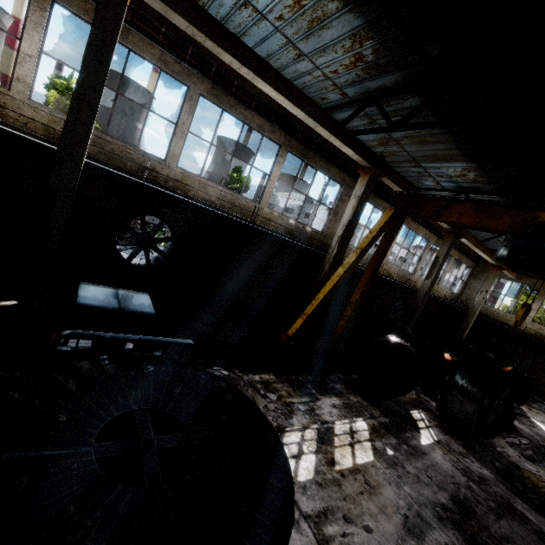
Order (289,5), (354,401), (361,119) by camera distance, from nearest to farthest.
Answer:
1. (289,5)
2. (354,401)
3. (361,119)

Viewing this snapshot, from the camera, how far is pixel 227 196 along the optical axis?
1125 centimetres

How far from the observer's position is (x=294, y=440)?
6233 millimetres

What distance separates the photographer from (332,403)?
332 inches

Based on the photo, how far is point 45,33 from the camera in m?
7.39

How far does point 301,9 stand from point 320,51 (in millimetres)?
1372

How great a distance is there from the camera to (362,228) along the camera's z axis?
48.7m

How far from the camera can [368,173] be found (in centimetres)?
1073

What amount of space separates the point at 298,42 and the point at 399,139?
5693mm

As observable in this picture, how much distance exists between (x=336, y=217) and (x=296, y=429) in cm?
1074

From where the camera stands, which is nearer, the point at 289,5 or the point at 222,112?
the point at 289,5

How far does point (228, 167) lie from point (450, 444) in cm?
1231

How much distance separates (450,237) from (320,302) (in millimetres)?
10072

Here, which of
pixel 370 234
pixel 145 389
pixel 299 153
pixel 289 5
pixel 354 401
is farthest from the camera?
pixel 299 153

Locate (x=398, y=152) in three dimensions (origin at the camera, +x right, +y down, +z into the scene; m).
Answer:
(5.76, -5.48, 12.73)

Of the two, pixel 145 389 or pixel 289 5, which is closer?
pixel 145 389

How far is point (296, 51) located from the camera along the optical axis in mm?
8639

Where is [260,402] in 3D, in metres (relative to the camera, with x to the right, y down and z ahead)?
(-0.31, 3.32, 7.07)

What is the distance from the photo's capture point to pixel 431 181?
1447cm

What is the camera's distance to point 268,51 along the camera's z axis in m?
9.16

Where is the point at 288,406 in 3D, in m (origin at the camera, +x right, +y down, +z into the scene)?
(0.41, 3.58, 7.38)

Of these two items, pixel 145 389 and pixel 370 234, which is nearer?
pixel 145 389

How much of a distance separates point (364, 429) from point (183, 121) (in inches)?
445
